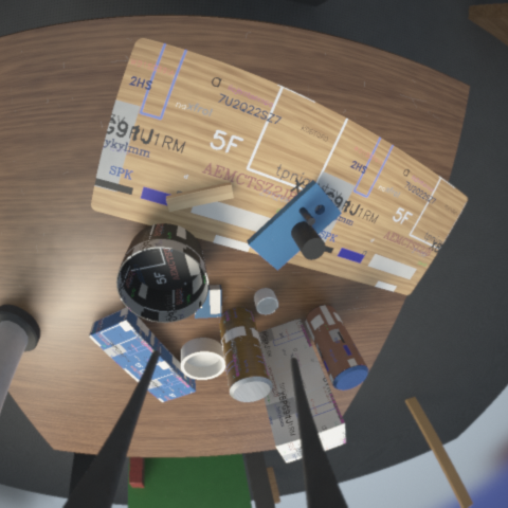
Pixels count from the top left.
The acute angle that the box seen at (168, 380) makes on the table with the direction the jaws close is 65 deg.
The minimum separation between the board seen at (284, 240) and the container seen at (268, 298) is 38 millimeters.
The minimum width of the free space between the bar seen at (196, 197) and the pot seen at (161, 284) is 19 millimeters.
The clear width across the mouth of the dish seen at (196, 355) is 62 millimeters.
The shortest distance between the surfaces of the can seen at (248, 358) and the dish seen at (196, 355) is 28 millimeters.
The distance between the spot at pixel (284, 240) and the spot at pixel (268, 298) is 100 millimeters.
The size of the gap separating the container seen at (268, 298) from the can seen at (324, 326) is 68 millimeters.
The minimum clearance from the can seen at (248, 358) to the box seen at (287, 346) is 17 millimeters.
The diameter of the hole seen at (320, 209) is 14 millimeters.
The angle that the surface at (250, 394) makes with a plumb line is 90 deg.
